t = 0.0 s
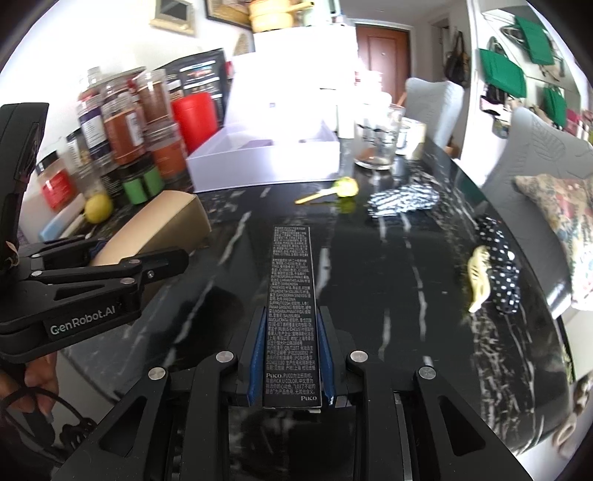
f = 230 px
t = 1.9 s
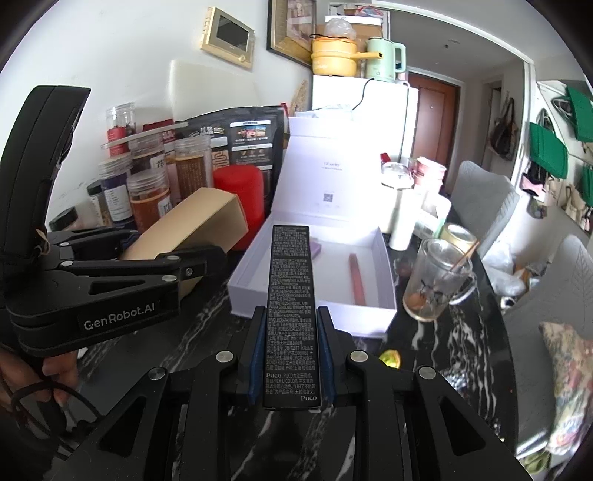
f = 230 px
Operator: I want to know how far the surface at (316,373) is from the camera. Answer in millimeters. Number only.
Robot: 91
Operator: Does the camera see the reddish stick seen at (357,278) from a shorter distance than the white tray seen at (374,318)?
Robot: Nope.
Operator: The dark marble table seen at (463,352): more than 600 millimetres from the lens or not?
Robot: Nope.
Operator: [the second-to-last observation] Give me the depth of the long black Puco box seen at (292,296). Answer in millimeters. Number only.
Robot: 119
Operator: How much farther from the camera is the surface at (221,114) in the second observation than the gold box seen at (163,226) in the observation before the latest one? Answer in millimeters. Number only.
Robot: 270
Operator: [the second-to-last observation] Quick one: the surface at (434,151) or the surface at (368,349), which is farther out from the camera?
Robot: surface at (434,151)
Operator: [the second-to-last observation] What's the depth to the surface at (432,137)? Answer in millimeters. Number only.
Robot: 536
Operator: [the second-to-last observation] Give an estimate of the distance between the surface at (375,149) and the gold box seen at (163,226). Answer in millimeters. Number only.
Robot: 312
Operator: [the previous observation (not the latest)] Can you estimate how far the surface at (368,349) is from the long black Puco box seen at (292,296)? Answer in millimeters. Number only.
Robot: 70
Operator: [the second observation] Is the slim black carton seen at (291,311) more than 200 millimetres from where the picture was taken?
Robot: Nope.
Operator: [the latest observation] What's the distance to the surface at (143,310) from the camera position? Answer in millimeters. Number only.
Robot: 76
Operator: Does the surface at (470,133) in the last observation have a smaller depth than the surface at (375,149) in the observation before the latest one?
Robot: Nope.
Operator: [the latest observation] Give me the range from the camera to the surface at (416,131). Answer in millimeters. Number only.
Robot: 2935
